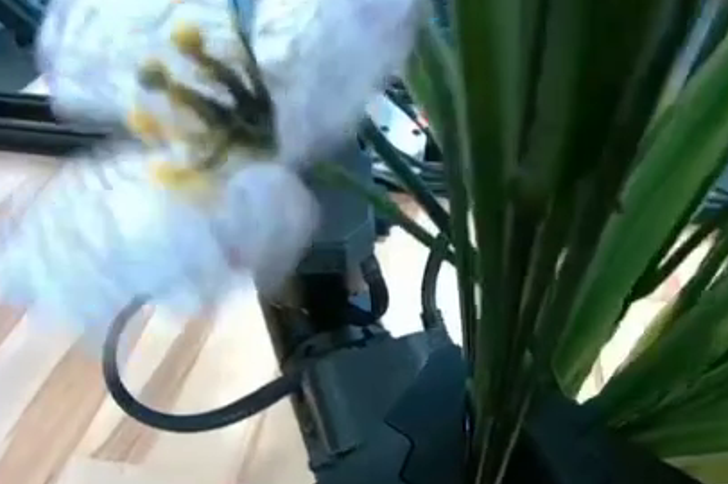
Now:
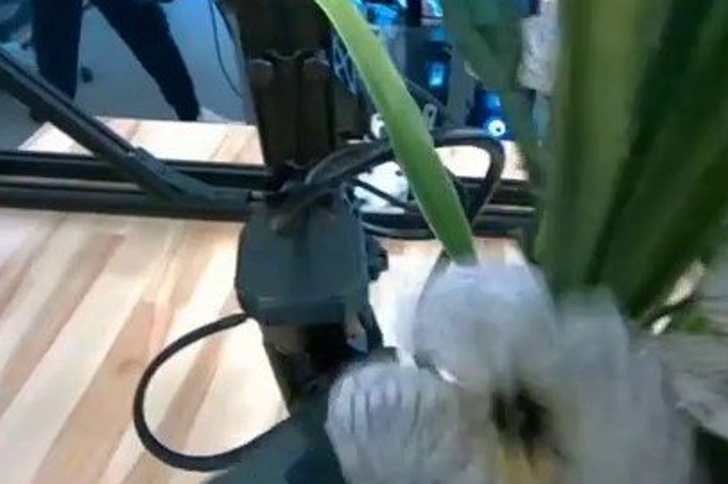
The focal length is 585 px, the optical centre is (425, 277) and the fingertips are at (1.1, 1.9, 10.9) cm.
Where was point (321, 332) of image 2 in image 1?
[317, 287]
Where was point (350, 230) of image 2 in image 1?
[353, 173]
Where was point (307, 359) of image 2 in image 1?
[303, 316]
